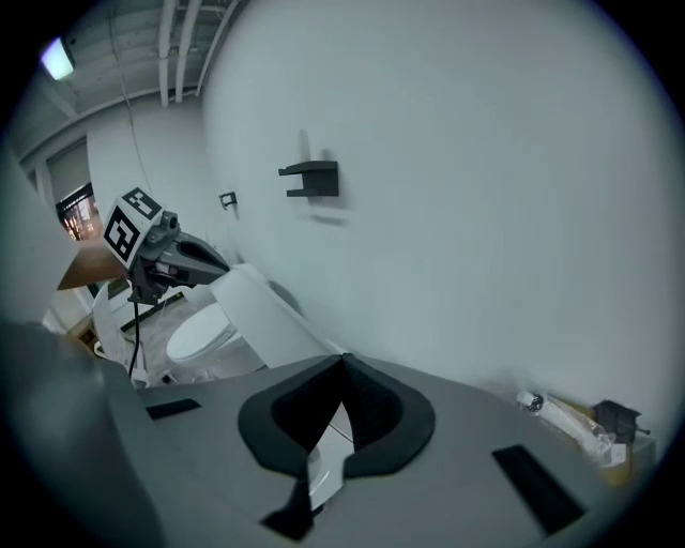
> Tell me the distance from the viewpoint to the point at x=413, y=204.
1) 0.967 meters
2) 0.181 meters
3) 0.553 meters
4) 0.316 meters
4
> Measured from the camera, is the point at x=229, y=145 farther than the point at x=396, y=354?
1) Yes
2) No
1
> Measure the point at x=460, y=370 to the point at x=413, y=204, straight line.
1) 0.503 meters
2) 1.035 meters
1
